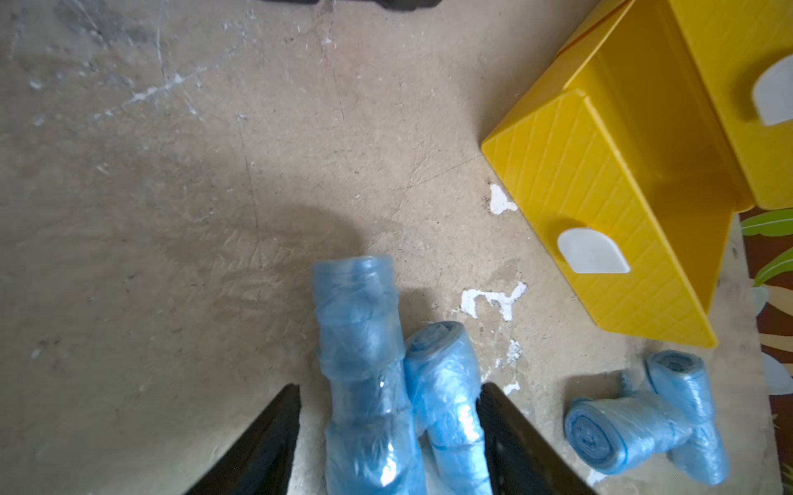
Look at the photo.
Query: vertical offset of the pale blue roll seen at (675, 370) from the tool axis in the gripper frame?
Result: Down by 11.7 cm.
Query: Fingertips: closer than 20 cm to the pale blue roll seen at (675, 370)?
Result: No.
